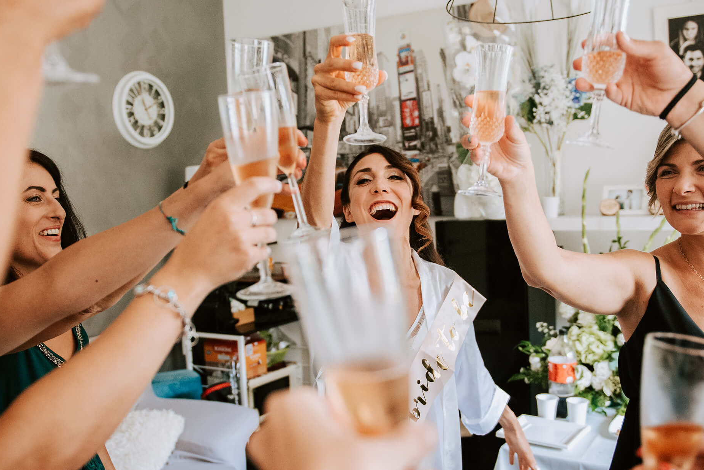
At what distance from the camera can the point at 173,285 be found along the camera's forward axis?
2.61 feet

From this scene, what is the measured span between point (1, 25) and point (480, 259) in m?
2.88

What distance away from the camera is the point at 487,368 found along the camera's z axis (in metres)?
3.04

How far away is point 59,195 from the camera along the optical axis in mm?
2209

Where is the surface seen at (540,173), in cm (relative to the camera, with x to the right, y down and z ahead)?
(107, -35, 352)

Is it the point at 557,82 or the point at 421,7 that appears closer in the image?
the point at 557,82

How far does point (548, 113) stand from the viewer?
3.23 metres

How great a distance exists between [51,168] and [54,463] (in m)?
1.71

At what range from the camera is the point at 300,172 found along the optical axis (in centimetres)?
131

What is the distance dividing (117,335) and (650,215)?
2897 mm

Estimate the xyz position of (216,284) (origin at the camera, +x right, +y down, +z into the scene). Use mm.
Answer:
(-180, 66, 832)

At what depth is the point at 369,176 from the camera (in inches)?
94.1

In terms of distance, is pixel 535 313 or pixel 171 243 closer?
pixel 171 243

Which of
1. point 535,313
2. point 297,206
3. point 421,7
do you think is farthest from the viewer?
point 421,7

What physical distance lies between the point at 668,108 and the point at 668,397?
20.3 inches

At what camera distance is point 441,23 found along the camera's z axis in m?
3.83

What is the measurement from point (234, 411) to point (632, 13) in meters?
3.04

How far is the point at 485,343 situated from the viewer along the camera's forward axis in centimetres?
316

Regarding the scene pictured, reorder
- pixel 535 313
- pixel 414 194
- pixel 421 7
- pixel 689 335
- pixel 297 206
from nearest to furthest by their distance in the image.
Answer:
pixel 297 206
pixel 689 335
pixel 414 194
pixel 535 313
pixel 421 7

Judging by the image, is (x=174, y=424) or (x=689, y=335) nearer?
(x=689, y=335)

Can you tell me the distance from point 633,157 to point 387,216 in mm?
1743

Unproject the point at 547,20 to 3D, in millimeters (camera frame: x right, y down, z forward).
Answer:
(538, -589, 1709)

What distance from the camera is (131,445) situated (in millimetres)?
2950
